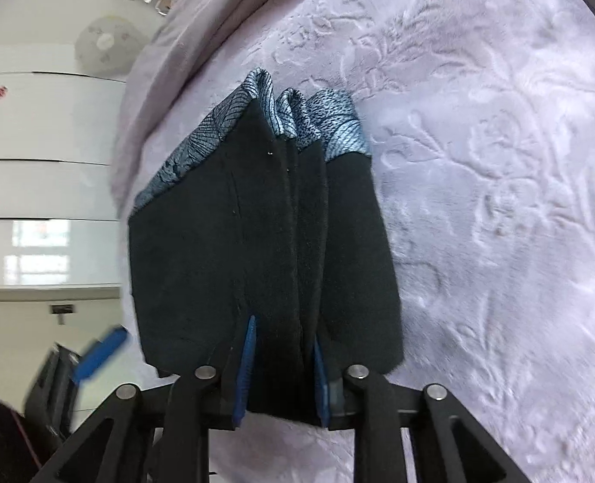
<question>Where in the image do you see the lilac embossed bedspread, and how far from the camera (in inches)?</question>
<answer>x=501, y=177, 3.5 inches</answer>
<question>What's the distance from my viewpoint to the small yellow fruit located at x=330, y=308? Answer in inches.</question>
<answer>This image doesn't seem to have a small yellow fruit in it.</answer>
